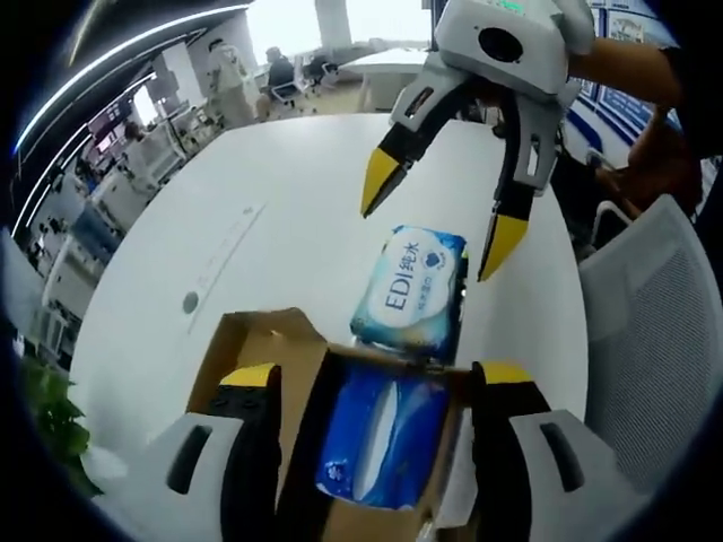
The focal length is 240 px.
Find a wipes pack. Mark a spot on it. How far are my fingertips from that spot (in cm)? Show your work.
Where the fingertips would meet: at (367, 354), depth ≈ 12.4 cm
Wipes pack: at (412, 288), depth ≈ 22.2 cm
Forward = object depth - fingertip depth = 22.2 - 12.4 = 9.8 cm
Right of the fingertips ≈ 4.1 cm
Down from the fingertips ≈ -2.6 cm
Straight-line distance = √(forward² + right² + down²) = √(9.8² + 4.1² + (-2.6)²) = 10.9 cm
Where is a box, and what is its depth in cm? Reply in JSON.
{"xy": [254, 339], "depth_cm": 24.9}
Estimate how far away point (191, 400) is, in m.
0.177
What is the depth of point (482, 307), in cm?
26.9
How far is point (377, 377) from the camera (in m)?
0.184
